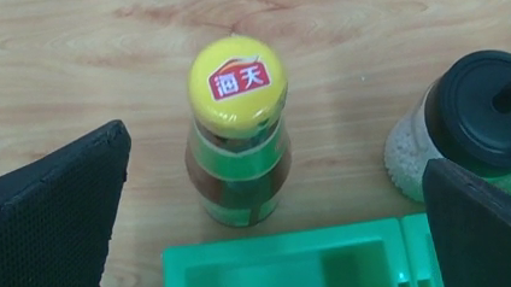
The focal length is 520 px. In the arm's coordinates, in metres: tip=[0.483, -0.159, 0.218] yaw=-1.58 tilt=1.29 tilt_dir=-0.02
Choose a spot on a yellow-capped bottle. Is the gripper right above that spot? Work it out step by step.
Yellow-capped bottle: pixel (239, 142)
Spot straight below the gripper: (265, 232)
Error right in the image: about -0.011 m
Error up in the image: about 0.016 m
Image right, in the arm's axes = (cos(yaw), sin(yaw)) = (cos(-1.58), sin(-1.58)) = (-0.009, -1.000)
Image up, in the arm's axes = (-sin(yaw), cos(yaw)) = (1.000, -0.009)
Move = error right * image right + error up * image up = -0.011 * (-0.009, -1.000) + 0.016 * (1.000, -0.009) = (0.016, 0.011) m
Goal = tip + move = (0.483, -0.159) + (0.016, 0.011) = (0.499, -0.148) m
Length of the move = sqrt(0.016^2 + 0.011^2) = 0.019 m
Lined up (within 0.02 m)? 0.019 < 0.02, so yes
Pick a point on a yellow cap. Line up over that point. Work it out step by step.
Yellow cap: pixel (235, 76)
Spot straight below the gripper: (265, 232)
Error right in the image: about -0.012 m
Error up in the image: about 0.030 m
Image right, in the arm's axes = (cos(yaw), sin(yaw)) = (cos(-1.58), sin(-1.58)) = (-0.009, -1.000)
Image up, in the arm's axes = (-sin(yaw), cos(yaw)) = (1.000, -0.009)
Move = error right * image right + error up * image up = -0.012 * (-0.009, -1.000) + 0.030 * (1.000, -0.009) = (0.030, 0.012) m
Goal = tip + move = (0.483, -0.159) + (0.030, 0.012) = (0.513, -0.147) m
Length of the move = sqrt(0.030^2 + 0.012^2) = 0.032 m
Lined up before the move (within 0.02 m)? 0.032 >= 0.02, so no
